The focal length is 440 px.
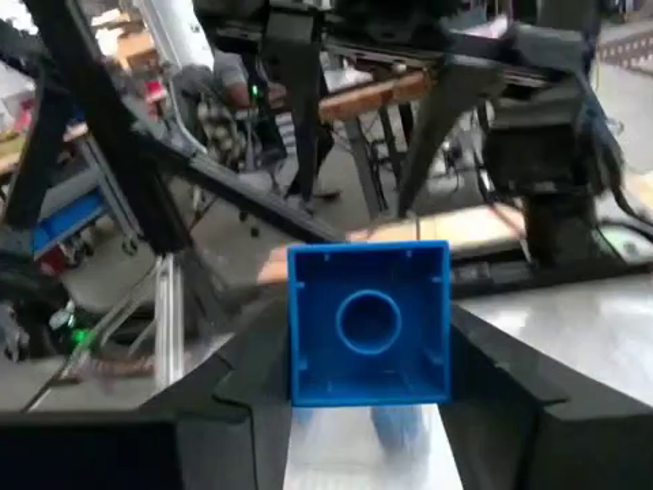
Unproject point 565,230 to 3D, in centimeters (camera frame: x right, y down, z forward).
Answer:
(20.4, -1.2, 38.5)

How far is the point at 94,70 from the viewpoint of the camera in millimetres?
375

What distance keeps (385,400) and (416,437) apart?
25.2 cm

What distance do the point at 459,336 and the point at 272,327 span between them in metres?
0.036

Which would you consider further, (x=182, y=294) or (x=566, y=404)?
(x=182, y=294)

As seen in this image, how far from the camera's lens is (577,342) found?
0.337 meters

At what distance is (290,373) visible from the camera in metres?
0.089

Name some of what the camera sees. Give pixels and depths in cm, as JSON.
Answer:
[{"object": "small blue square brick", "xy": [367, 324], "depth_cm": 8.9}]

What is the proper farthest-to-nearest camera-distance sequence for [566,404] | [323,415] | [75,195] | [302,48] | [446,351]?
[75,195]
[323,415]
[302,48]
[446,351]
[566,404]

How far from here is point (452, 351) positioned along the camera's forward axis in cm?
8.4

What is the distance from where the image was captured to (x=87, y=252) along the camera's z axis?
7.115 ft

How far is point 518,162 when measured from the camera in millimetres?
354

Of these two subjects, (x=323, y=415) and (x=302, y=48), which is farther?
(x=323, y=415)

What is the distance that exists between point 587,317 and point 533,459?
13.63 inches

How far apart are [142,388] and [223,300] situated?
12.5 centimetres

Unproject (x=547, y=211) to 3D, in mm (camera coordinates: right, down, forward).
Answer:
(187, -28, 380)

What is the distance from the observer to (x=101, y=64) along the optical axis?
1.234 ft

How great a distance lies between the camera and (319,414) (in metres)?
0.349
